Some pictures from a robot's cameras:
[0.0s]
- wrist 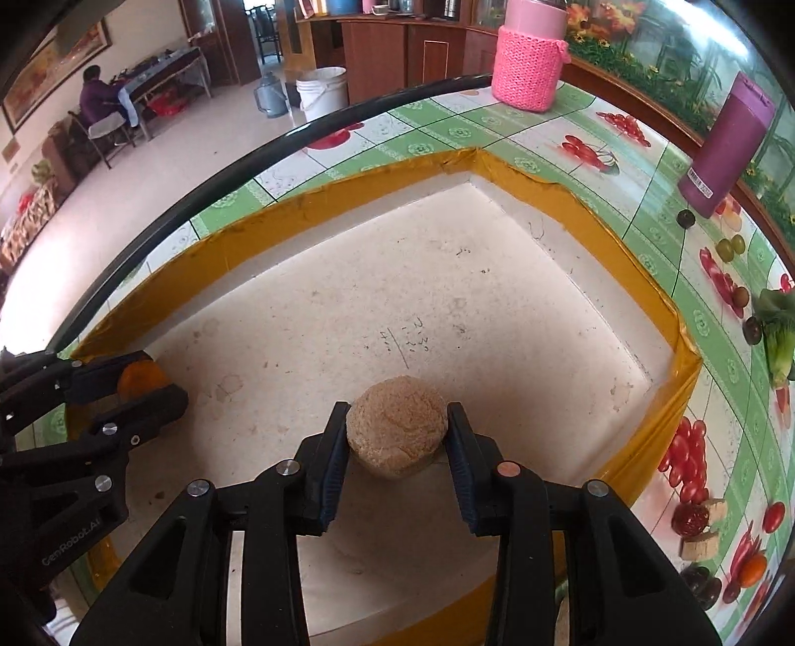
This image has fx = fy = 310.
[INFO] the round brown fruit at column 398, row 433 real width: 3.7 cm
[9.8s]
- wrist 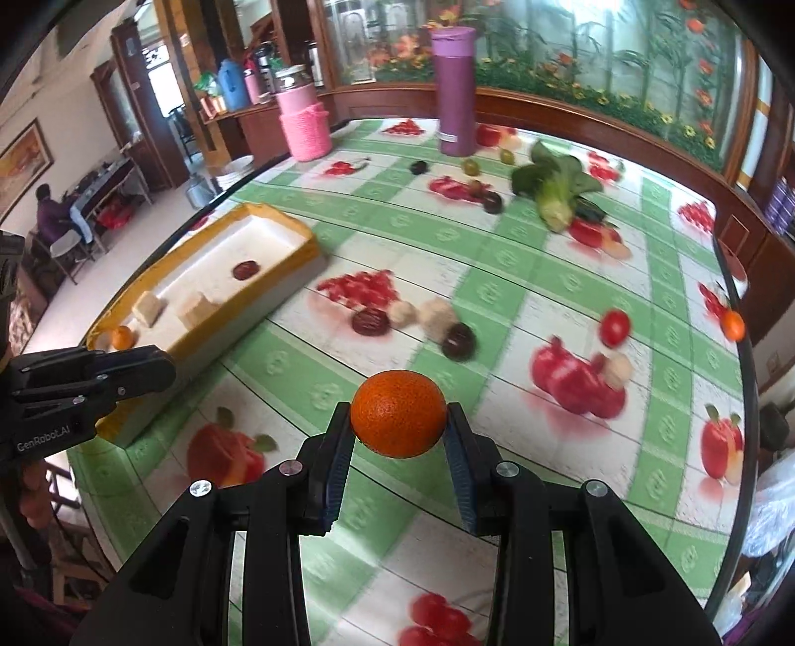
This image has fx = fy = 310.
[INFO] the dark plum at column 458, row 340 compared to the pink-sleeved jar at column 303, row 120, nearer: the dark plum
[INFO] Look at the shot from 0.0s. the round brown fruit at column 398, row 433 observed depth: 9.9 cm
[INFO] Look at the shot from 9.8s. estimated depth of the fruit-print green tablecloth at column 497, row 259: 28.0 cm
